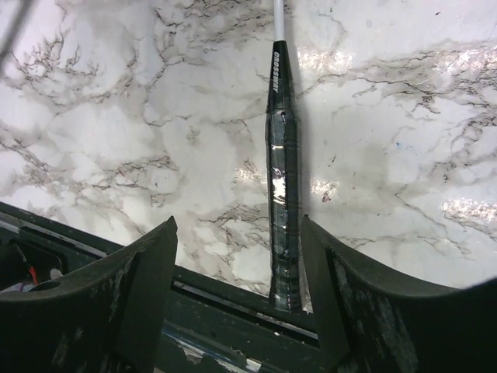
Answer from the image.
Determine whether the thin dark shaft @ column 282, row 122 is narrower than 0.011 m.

No

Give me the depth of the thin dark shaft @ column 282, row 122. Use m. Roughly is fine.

0.22 m

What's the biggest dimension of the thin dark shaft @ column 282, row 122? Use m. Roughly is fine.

0.20 m

